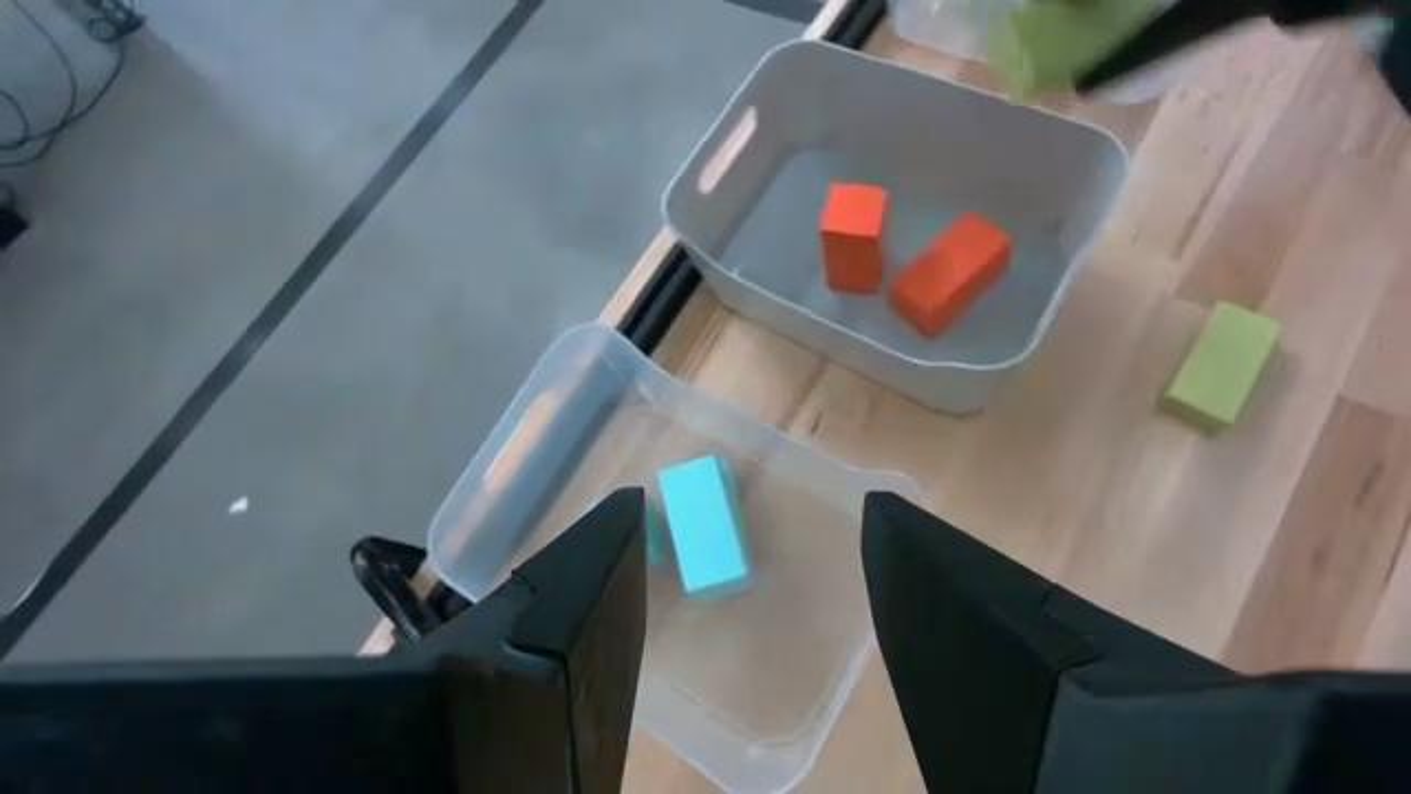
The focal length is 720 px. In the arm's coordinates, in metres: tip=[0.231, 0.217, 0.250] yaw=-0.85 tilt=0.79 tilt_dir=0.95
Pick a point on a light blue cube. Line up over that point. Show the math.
Light blue cube: at (697, 484)
Going straight down, the gripper lands at: (858, 655)
Offset right in the picture ~ -0.065 m
Offset up in the picture ~ 0.074 m
Picture right, in the arm's axes = (cos(yaw), sin(yaw)) = (cos(-0.85), sin(-0.85)) = (0.660, -0.751)
Picture up, in the arm's axes = (-sin(yaw), cos(yaw)) = (0.751, 0.660)
Move = offset right * picture right + offset up * picture up = -0.065 * (0.660, -0.751) + 0.074 * (0.751, 0.660) = (0.013, 0.098) m
New position = tip + move = (0.231, 0.217) + (0.013, 0.098) = (0.244, 0.315) m
Length of the move = sqrt(0.013**2 + 0.098**2) = 0.099 m
Lined up already (within 0.02 m)? 0.099 >= 0.02, so no
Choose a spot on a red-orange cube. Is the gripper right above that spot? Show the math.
Red-orange cube: at (854, 210)
Going straight down, the gripper lands at: (858, 655)
Offset right in the picture ~ 0.019 m
Offset up in the picture ~ 0.207 m
Picture right, in the arm's axes = (cos(yaw), sin(yaw)) = (cos(-0.85), sin(-0.85)) = (0.660, -0.751)
Picture up, in the arm's axes = (-sin(yaw), cos(yaw)) = (0.751, 0.660)
Move = offset right * picture right + offset up * picture up = 0.019 * (0.660, -0.751) + 0.207 * (0.751, 0.660) = (0.168, 0.122) m
New position = tip + move = (0.231, 0.217) + (0.168, 0.122) = (0.399, 0.339) m
Length of the move = sqrt(0.168**2 + 0.122**2) = 0.208 m
Lined up (within 0.02 m)? 0.208 >= 0.02, so no
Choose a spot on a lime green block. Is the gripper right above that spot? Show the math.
Lime green block: at (1218, 376)
Going straight down, the gripper lands at: (858, 655)
Offset right in the picture ~ 0.180 m
Offset up in the picture ~ 0.120 m
Picture right, in the arm's axes = (cos(yaw), sin(yaw)) = (cos(-0.85), sin(-0.85)) = (0.660, -0.751)
Picture up, in the arm's axes = (-sin(yaw), cos(yaw)) = (0.751, 0.660)
Move = offset right * picture right + offset up * picture up = 0.180 * (0.660, -0.751) + 0.120 * (0.751, 0.660) = (0.209, -0.056) m
New position = tip + move = (0.231, 0.217) + (0.209, -0.056) = (0.440, 0.161) m
Length of the move = sqrt(0.209**2 + (-0.056)**2) = 0.216 m
Lined up (within 0.02 m)? 0.216 >= 0.02, so no
